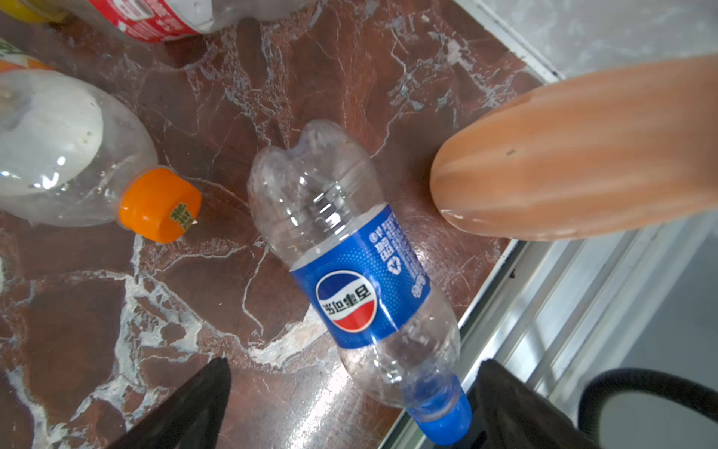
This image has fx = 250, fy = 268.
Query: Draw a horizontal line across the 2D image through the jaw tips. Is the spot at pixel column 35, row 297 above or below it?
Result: above
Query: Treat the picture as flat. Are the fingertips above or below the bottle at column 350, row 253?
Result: below
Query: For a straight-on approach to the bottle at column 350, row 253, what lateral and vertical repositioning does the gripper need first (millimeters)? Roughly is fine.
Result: left by 1, up by 33
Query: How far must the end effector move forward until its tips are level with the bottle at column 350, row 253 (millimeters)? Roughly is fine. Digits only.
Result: 24
